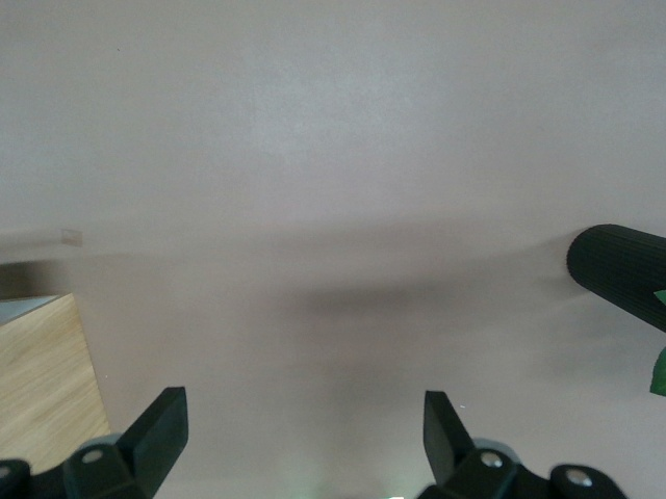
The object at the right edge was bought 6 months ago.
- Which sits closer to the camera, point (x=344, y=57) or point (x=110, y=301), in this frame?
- point (x=344, y=57)
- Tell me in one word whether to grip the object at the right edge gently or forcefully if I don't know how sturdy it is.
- Gently
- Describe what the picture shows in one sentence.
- Two black gripper fingers reach over a pale, slightly shiny surface, with a light wood-grained object at the left and a dark ribbed cylinder with bits of green near it at the right.
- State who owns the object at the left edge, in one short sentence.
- I can't tell who owns it from the photo.
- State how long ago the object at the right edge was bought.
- 6 months ago
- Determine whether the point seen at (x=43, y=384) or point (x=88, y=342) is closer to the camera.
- the point seen at (x=43, y=384)
